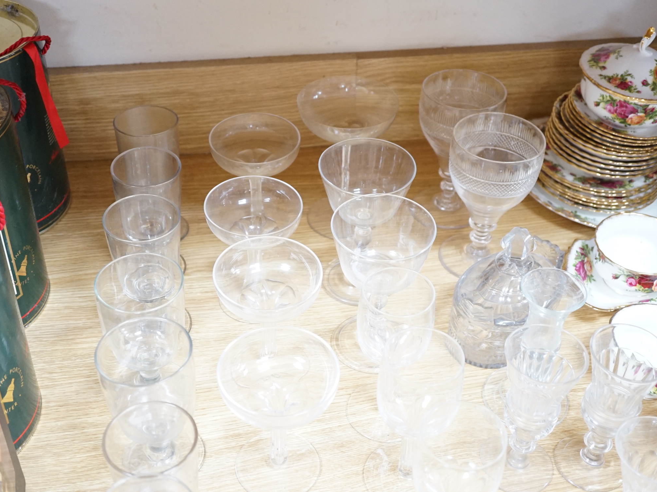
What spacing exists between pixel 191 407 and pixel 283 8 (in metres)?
0.61

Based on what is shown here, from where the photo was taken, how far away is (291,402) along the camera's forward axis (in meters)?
0.73

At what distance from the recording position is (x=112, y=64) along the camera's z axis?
40.9 inches

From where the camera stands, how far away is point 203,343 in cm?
86

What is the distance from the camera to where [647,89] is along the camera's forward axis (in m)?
0.97

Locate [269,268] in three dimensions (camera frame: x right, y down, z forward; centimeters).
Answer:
(-7, 3, 85)

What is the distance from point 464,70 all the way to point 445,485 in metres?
0.66

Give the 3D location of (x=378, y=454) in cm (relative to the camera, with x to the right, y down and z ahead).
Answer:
(5, 23, 76)

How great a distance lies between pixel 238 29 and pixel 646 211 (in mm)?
674

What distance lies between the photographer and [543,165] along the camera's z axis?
1.07 meters

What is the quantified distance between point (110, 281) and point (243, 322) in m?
0.18

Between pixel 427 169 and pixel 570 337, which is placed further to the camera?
pixel 427 169

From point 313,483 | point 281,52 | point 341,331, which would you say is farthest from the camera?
point 281,52

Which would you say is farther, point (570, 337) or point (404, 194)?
point (404, 194)

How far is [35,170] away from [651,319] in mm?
815

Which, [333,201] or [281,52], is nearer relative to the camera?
[333,201]

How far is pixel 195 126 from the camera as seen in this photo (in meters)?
1.10

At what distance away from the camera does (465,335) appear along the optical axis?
86cm

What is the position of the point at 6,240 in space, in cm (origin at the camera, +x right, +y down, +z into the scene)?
(-37, -1, 79)

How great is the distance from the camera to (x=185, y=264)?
37.9 inches

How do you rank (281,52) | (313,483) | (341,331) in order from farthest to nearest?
(281,52), (341,331), (313,483)

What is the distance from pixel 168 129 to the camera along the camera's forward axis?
1.00m

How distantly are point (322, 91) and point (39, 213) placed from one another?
1.47 feet
